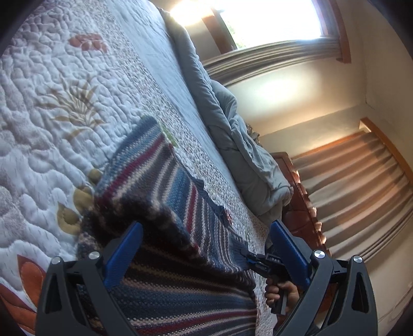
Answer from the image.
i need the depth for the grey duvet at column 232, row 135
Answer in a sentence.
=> I'd say 0.850m.
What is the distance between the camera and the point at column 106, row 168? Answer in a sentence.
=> It's roughly 0.139m from the lens.
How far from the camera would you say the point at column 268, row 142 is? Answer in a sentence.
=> The depth is 2.088m.
